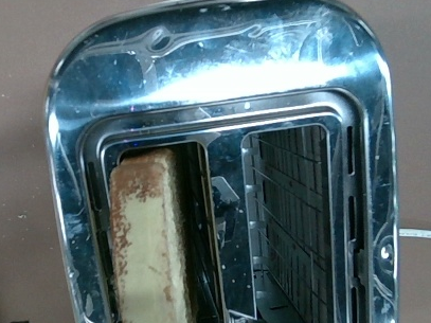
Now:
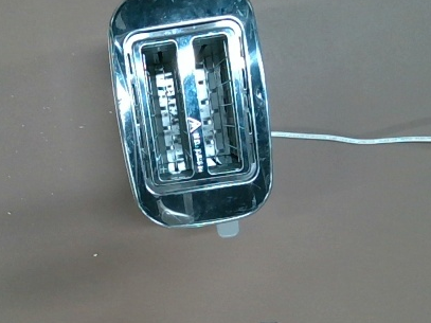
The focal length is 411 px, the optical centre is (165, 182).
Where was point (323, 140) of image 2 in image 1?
[410, 236]
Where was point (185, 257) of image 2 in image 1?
out of view
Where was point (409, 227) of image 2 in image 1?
out of view
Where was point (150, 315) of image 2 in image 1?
out of view
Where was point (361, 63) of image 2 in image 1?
out of view
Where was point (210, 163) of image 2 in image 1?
out of view
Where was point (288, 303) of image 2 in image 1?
out of view
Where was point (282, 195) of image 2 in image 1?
hidden
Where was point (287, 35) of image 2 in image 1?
hidden
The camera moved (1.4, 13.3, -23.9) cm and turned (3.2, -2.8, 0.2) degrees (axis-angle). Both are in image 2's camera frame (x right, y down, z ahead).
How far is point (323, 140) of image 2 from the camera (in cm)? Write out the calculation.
In image 1: (410, 236)
Lens distortion: small
Without the rotation = (410, 236) rotated by (-3.2, 2.8, -0.2) degrees = (441, 261)
Shift in y = 261 - 140 = 121 px
Pixels from centre = 261 - 182 = 79 px
Depth = (focal length · move down - pixels from centre · move ahead) / shift = (411 · 13.3 - 79 · (-23.9)) / 121 = (5466.3 - (-1888.1)) / 121 = 7354.4 / 121 = 60.8 cm
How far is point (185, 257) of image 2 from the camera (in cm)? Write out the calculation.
In image 1: out of view, so can't triangulate
Depth ≈ 63.5 cm
